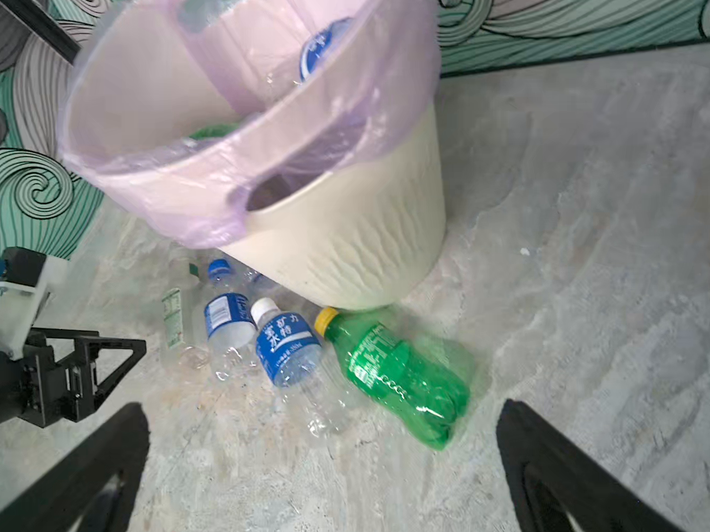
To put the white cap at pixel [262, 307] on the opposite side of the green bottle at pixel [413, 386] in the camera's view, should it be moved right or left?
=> right
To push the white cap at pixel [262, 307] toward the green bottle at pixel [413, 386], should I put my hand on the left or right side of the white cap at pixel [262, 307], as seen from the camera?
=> left
